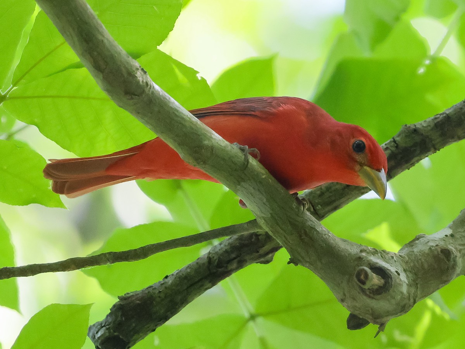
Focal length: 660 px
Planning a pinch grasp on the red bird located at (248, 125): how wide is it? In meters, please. 0.05 meters
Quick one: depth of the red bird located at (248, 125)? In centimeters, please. 31 centimeters
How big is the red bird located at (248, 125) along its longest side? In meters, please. 0.16 meters
